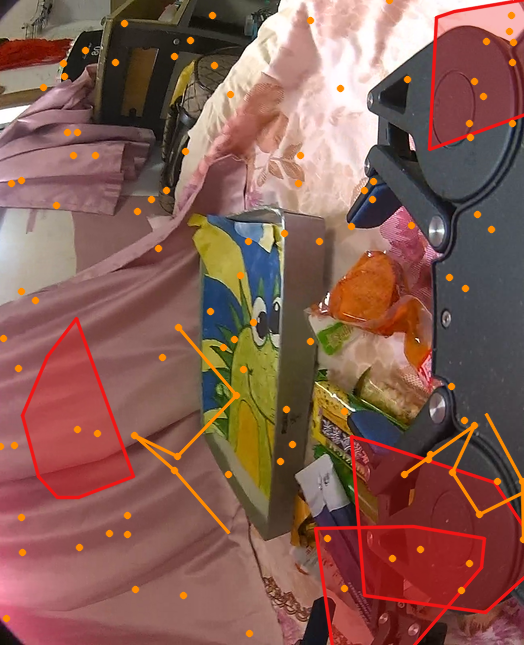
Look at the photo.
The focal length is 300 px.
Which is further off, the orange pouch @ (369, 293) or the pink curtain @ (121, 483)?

the pink curtain

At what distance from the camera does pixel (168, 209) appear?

~618 millimeters

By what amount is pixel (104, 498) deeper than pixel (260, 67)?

~160 millimeters

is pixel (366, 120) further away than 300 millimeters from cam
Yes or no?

no

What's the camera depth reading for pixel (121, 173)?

~566 millimeters

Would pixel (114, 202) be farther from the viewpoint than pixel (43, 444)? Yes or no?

yes

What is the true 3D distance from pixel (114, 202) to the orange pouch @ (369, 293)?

~689 millimeters

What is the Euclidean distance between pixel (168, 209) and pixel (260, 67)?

~449 millimeters

